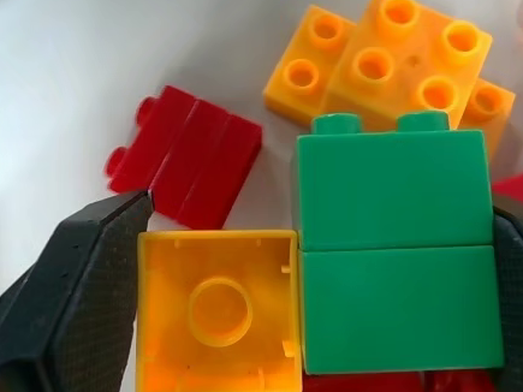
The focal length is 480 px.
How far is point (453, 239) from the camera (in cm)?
8.1
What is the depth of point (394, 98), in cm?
11.4
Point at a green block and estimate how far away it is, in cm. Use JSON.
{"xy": [394, 259], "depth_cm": 8.1}
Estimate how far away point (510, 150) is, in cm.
13.1
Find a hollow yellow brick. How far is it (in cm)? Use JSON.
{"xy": [214, 313], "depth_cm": 8.7}
